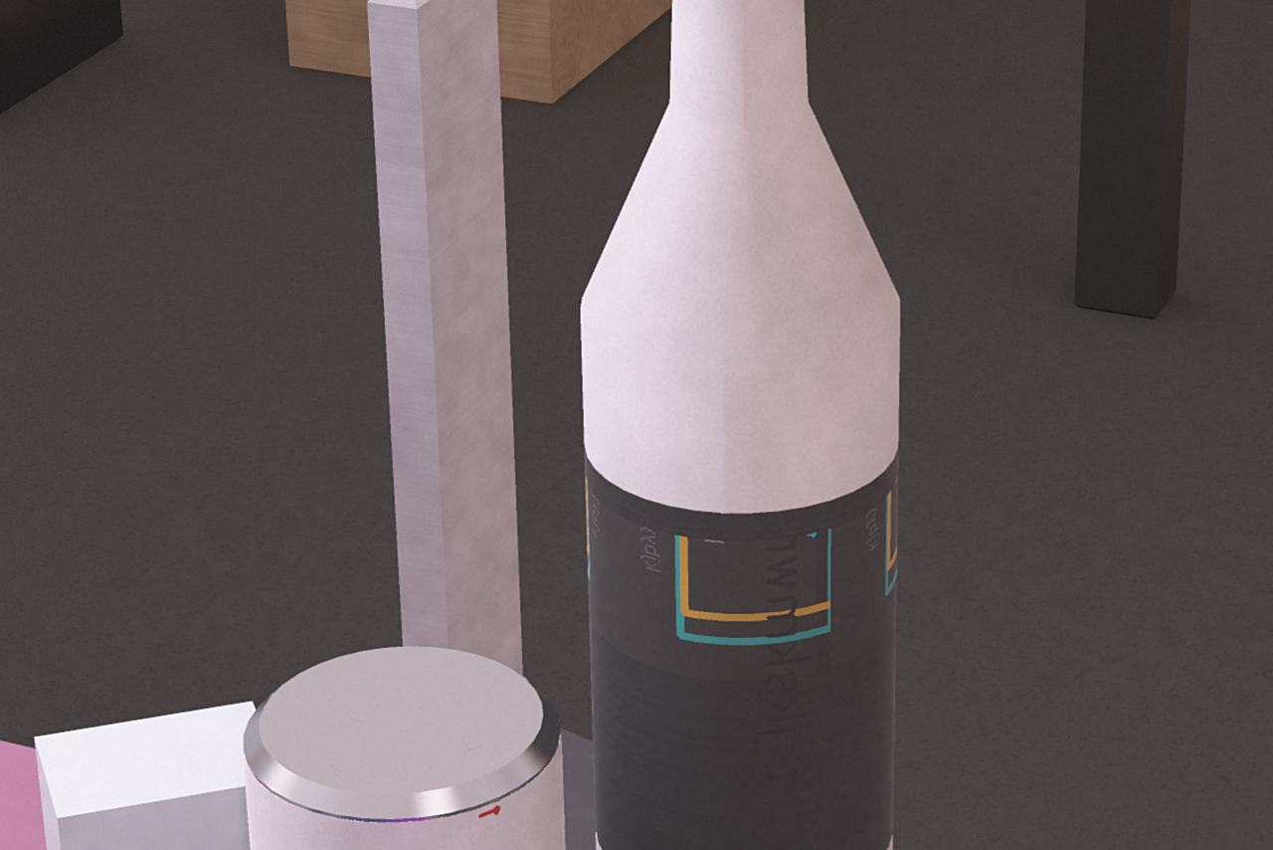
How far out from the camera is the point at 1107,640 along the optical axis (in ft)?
9.174

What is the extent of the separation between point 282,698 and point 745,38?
189mm

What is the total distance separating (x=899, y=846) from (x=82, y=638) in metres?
0.693

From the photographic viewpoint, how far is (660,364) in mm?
832

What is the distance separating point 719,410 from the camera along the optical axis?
0.832 meters

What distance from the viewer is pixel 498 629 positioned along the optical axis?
224.1 centimetres

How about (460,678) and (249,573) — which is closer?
(460,678)

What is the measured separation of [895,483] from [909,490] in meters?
2.160

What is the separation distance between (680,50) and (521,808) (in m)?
0.176

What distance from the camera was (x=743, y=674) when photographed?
0.863 meters

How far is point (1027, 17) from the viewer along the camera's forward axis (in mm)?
4033

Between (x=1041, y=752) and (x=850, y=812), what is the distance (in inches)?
70.18

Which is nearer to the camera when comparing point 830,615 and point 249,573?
point 830,615

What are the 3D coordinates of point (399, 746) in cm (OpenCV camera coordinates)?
(-5.4, 7.4, 83.0)

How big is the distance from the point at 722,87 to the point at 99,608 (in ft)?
6.925

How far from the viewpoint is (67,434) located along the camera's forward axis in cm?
315.0

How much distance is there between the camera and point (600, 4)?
3.889m

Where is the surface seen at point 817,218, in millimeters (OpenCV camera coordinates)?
(41, -47, 832)

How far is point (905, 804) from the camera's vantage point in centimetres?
259.3

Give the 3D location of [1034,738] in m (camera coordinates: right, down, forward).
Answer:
(0.294, 0.231, 2.670)

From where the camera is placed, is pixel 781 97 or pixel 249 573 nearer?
pixel 781 97
